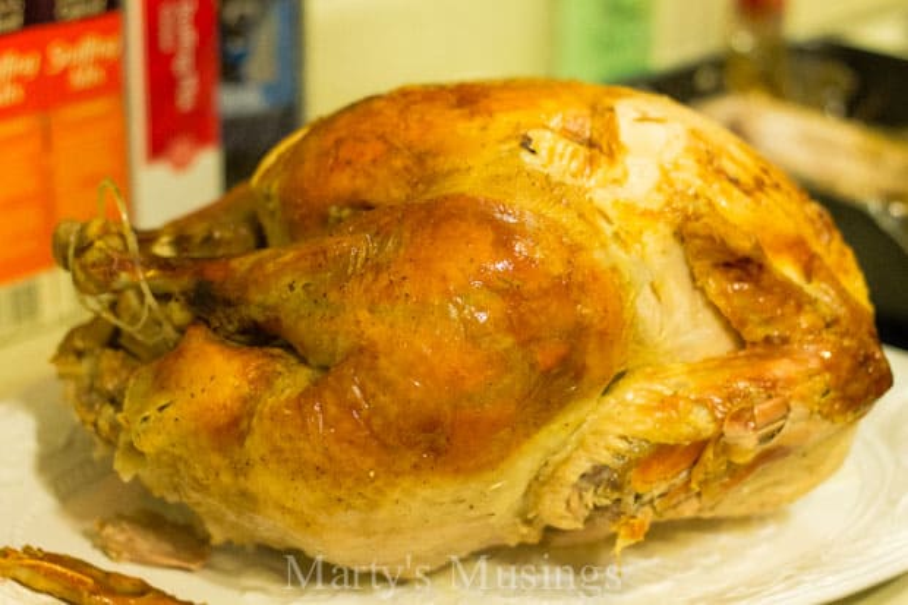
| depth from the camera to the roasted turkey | 32.6 in. |
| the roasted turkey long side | 13.8 in. |
